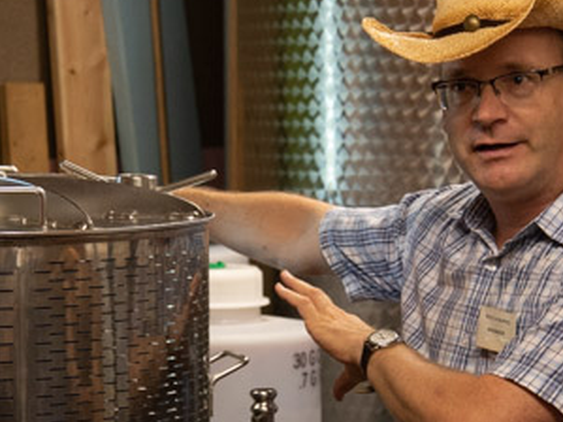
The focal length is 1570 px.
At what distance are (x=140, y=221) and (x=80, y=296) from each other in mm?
162

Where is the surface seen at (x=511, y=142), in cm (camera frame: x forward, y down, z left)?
(234, -10, -34)

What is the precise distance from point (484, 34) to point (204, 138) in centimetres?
263

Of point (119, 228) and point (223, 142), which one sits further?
point (223, 142)

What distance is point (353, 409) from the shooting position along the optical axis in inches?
141

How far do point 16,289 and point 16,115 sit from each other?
2.55m

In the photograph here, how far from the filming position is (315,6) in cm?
364

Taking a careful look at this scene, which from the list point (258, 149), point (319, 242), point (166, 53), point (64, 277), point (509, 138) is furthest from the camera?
point (166, 53)

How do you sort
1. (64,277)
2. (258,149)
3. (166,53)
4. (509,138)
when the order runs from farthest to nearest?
(166,53), (258,149), (509,138), (64,277)

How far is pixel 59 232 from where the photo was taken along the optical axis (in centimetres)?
192

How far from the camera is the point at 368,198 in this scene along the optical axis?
356 cm

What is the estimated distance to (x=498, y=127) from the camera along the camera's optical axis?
2.34 m

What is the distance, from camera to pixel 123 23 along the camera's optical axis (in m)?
4.52

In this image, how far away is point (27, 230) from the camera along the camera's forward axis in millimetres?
1918

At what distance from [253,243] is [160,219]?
32.7 inches

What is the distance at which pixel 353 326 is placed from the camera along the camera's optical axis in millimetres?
2368

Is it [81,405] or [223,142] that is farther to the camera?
[223,142]

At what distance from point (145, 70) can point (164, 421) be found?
261cm

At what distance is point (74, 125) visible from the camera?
14.6ft

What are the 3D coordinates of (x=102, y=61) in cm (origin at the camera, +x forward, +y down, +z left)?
(451, -43, 51)

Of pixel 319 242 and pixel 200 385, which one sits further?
pixel 319 242

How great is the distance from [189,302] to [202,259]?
0.24 ft

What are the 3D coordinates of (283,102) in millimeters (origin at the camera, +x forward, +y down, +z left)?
(3719, -255, -4)
